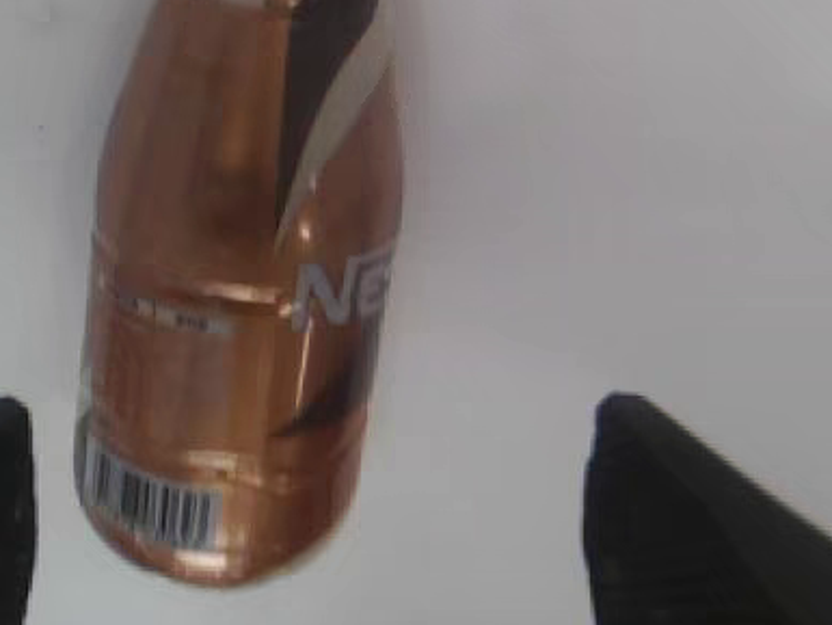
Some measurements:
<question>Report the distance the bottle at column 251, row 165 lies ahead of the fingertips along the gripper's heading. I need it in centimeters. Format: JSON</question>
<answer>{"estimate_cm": 6.1}</answer>
